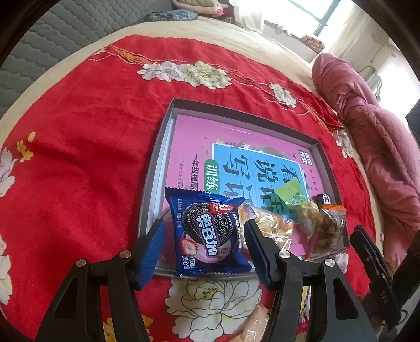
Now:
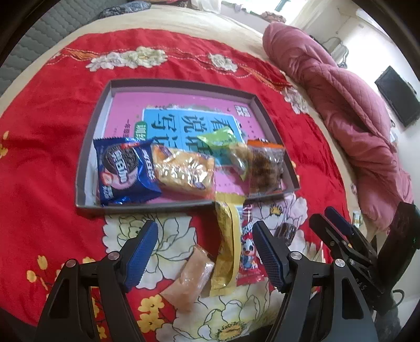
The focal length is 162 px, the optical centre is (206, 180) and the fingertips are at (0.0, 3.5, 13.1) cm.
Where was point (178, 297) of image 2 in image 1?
out of view
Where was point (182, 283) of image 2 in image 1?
[243, 339]
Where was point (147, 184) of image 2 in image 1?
[237, 256]
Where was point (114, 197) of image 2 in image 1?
[196, 268]
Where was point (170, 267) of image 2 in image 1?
[232, 324]
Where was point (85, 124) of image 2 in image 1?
[140, 150]
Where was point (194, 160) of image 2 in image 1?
[277, 225]
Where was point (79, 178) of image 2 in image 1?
[141, 233]
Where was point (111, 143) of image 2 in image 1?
[190, 197]
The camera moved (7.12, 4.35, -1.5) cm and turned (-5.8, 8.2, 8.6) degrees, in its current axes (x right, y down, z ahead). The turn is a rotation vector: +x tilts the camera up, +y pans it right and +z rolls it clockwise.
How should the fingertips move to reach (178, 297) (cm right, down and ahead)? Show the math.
Same point in image 1: out of view, so can't triangulate
Estimated depth ≈ 13.4 cm
Right of the camera ≈ -3.0 cm
Down from the camera ≈ 12.1 cm
From the fingertips = (right, down, depth) - fingertips = (-3.0, 12.1, 13.4) - (0.0, 3.5, 13.1) = (-3.0, 8.6, 0.3) cm
Between the fingers? no
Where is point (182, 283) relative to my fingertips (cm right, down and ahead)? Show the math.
Same point in image 1: (243, 339)
Lens distortion: too large to triangulate
Estimated depth ≈ 14.1 cm
Right of the camera ≈ -2.5 cm
Down from the camera ≈ 10.5 cm
From the fingertips = (right, down, depth) - fingertips = (-2.5, 10.5, 14.1) - (0.0, 3.5, 13.1) = (-2.5, 7.0, 1.0) cm
Between the fingers? no
